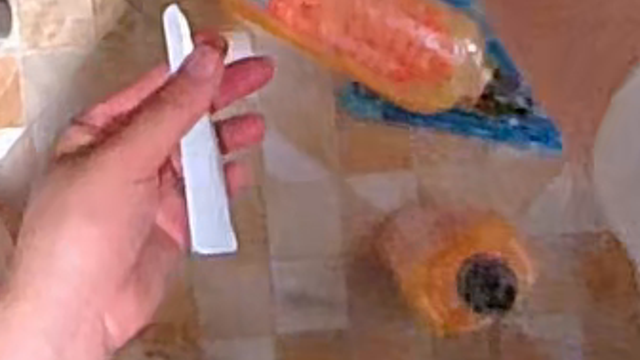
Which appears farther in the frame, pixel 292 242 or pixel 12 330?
pixel 292 242

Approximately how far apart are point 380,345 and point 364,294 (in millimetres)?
38

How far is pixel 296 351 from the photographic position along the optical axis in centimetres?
80.4

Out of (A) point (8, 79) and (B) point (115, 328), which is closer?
(B) point (115, 328)

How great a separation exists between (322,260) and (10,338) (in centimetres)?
39.8

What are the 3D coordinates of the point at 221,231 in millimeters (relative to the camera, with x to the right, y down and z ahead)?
(-43, 22, 486)

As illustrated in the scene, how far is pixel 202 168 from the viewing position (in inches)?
18.69

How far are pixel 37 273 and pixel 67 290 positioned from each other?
1.3 cm

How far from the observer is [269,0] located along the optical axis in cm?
71.3

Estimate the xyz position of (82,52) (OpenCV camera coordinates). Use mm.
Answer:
(-164, -88, 760)

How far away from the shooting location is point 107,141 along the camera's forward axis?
0.436 metres

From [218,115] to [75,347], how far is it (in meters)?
0.117

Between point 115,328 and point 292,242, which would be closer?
point 115,328

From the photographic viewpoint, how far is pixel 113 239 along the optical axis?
427 mm

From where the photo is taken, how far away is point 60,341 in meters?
0.422

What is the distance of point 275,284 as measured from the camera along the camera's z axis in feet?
2.611

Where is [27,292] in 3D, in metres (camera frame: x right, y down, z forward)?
(-0.111, 0.043, 0.416)

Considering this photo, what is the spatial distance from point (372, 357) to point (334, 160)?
14.3cm

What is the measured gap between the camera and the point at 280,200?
0.783 m

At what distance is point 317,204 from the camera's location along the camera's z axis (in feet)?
2.574

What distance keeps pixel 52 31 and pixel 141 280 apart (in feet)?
1.179
